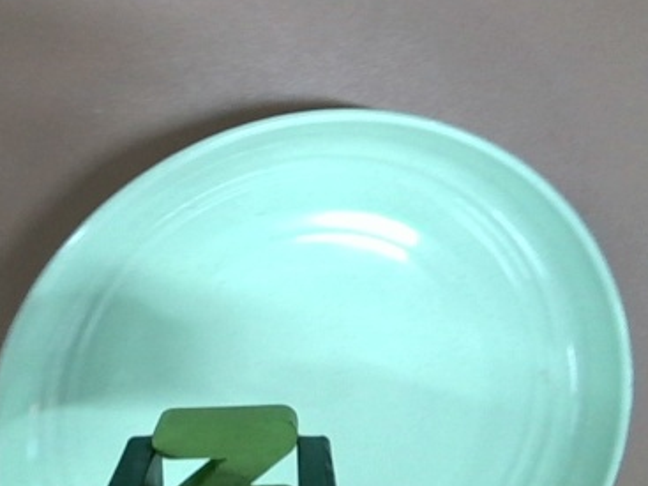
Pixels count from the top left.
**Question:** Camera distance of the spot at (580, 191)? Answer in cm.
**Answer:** About 23.6 centimetres from the camera.

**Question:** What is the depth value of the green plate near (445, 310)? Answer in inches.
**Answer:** About 9.0 inches from the camera.

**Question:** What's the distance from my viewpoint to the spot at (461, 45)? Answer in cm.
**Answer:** Looks like 21.3 centimetres.

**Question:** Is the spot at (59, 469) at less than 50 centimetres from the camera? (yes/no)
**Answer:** Yes.

